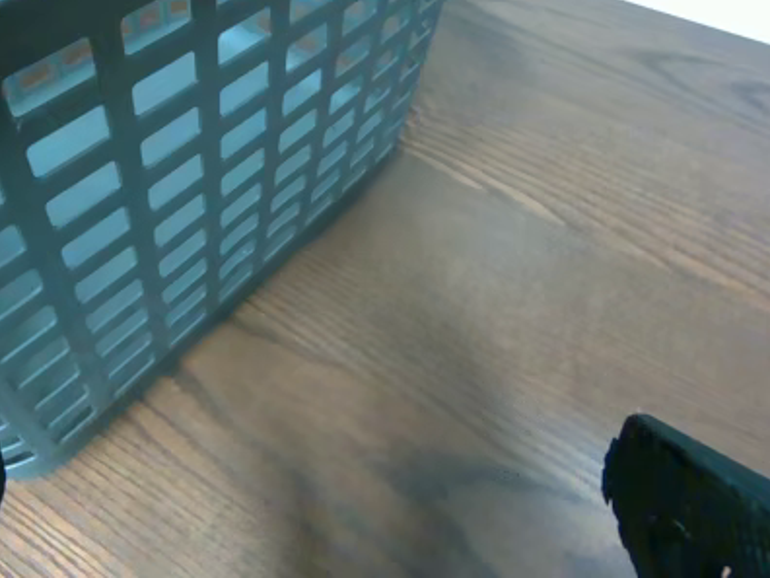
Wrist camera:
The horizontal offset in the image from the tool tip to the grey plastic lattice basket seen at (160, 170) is 4.8cm left.
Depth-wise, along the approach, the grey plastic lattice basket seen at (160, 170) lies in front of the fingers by 13.7cm.
